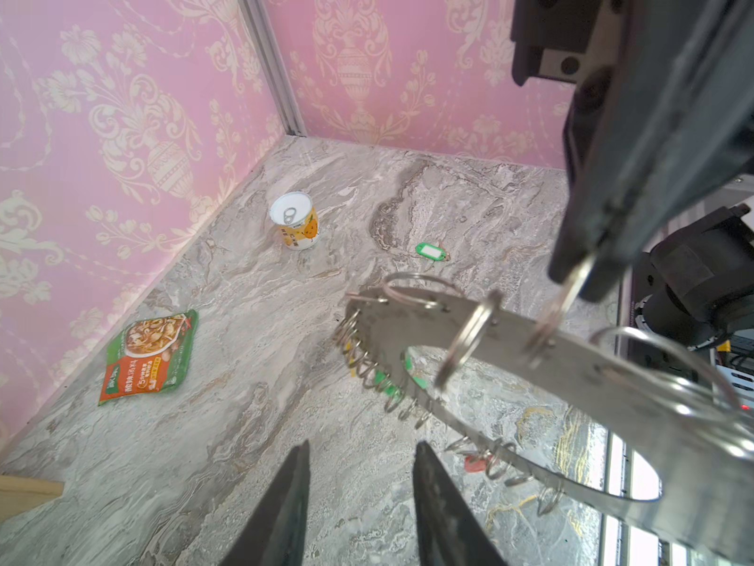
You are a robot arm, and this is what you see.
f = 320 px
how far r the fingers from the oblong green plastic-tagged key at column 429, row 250 About 440 mm
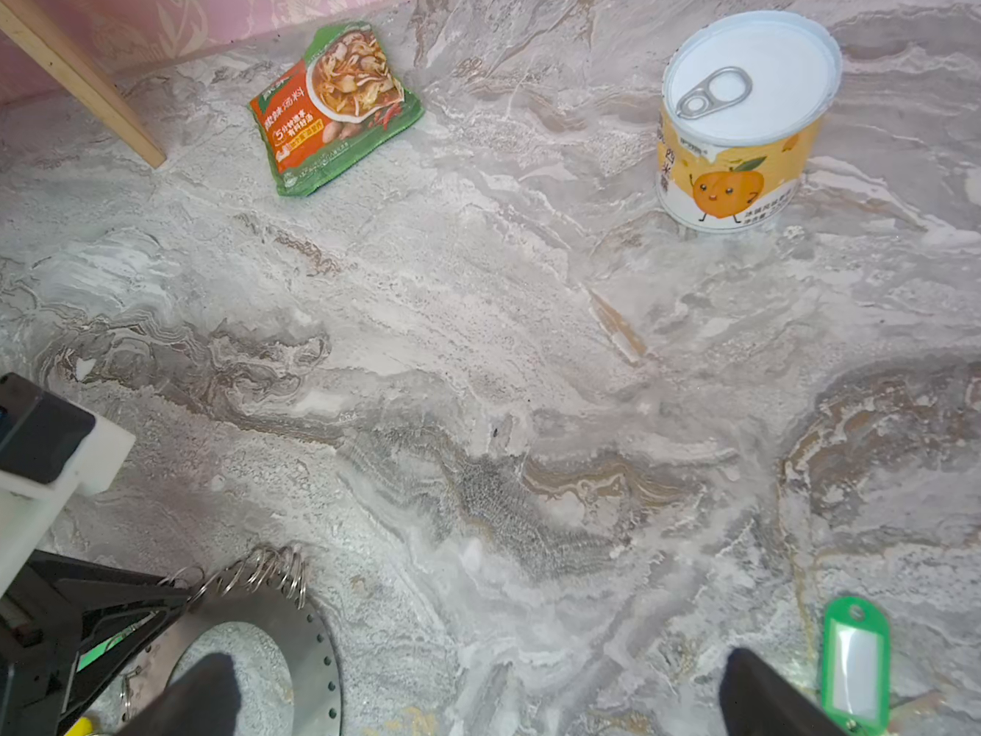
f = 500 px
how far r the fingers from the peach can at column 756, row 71 About 271 mm
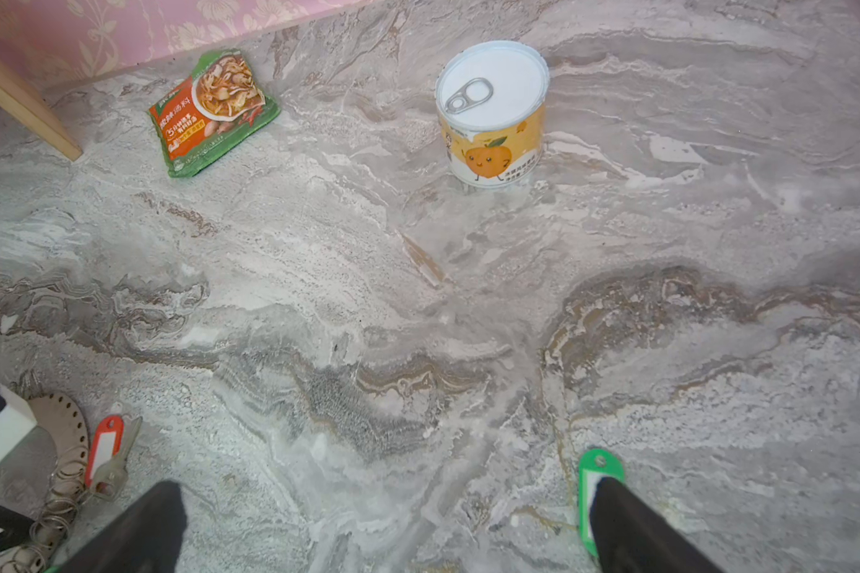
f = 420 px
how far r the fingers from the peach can About 260 mm
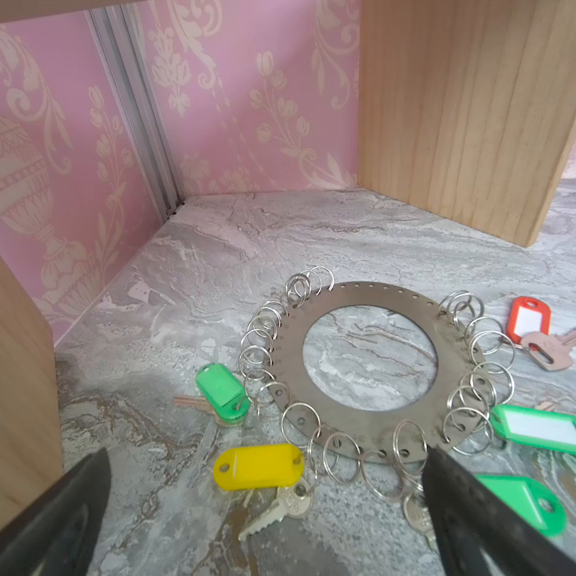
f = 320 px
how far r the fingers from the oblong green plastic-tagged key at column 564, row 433 About 165 mm
